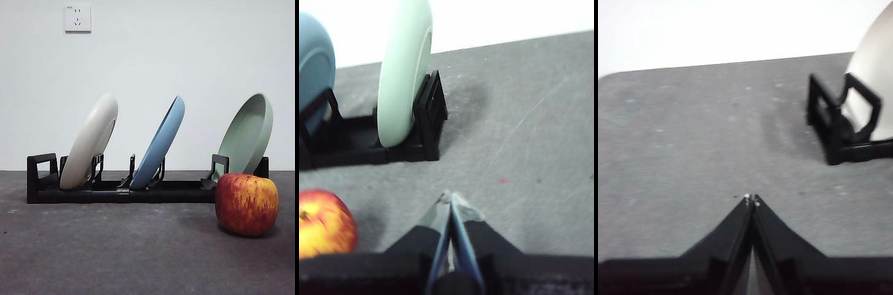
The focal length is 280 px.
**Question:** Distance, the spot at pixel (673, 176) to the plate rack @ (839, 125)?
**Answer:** 20.9 centimetres

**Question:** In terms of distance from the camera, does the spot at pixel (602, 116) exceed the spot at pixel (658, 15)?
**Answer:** nope

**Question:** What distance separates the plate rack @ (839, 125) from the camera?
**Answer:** 31.7 centimetres

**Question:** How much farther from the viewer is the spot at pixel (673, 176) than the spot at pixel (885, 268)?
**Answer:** 29.7 centimetres

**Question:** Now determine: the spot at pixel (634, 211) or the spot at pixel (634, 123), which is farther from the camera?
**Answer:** the spot at pixel (634, 123)

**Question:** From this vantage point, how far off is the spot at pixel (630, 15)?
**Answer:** 68.2 centimetres

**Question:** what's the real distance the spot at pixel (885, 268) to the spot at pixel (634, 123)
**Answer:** 48.2 centimetres

